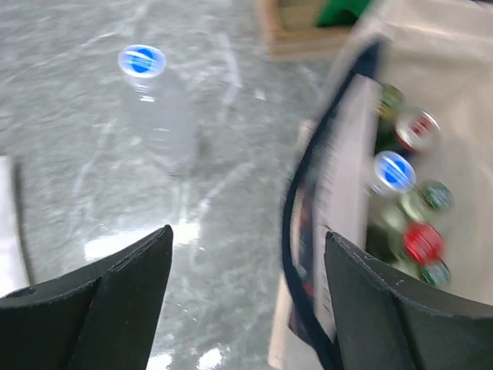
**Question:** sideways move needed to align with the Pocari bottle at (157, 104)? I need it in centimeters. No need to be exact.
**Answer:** Left by 9 centimetres.

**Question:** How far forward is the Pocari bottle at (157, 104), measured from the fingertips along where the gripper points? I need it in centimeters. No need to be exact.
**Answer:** Approx. 17 centimetres.

